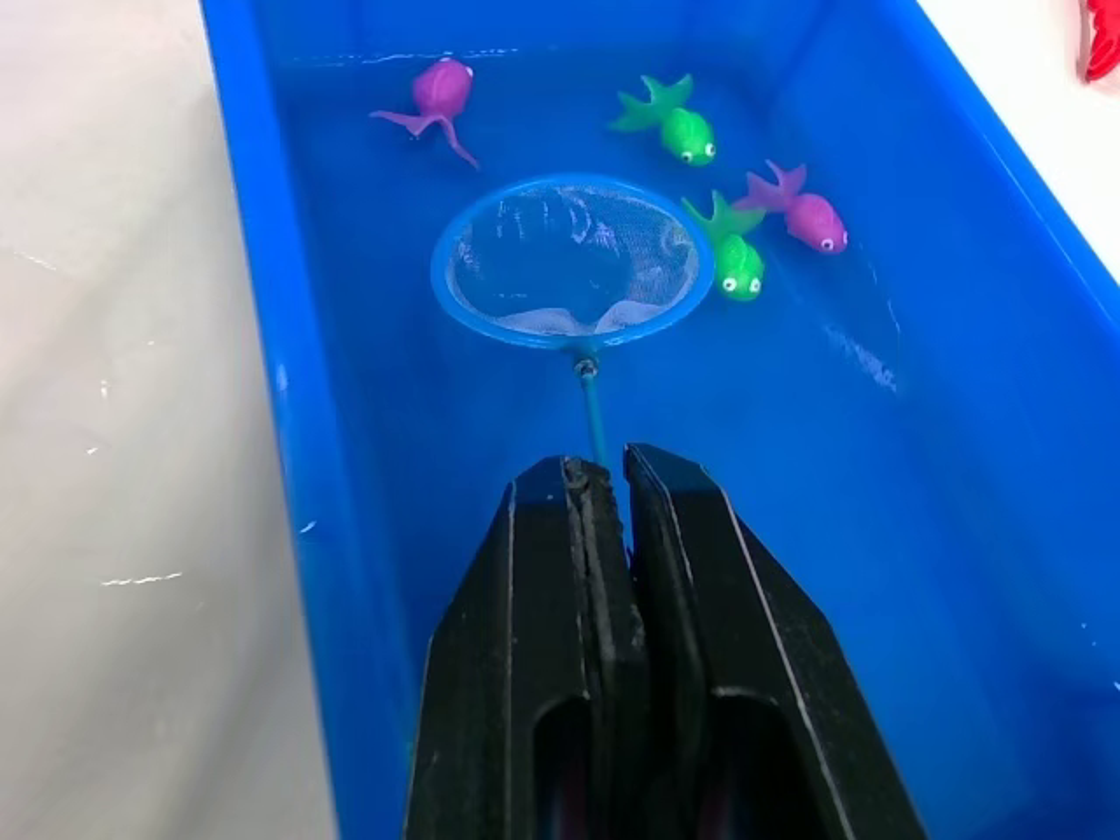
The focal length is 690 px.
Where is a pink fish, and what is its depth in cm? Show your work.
Location: (814, 223)
Endpoints: (747, 174), (842, 224)
Span in the image = sqrt((842 - 747)**2 + (224 - 174)**2) = 107 px
Actual span ~ 3.4 cm
Distance from the camera = focal length * actual span / span in the image = 690 * 3.4 / 107 = 21.9 cm
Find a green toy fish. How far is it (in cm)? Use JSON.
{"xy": [741, 270], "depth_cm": 19.9}
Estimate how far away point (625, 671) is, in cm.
6.0
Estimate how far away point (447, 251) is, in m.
0.166
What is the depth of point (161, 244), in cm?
19.9
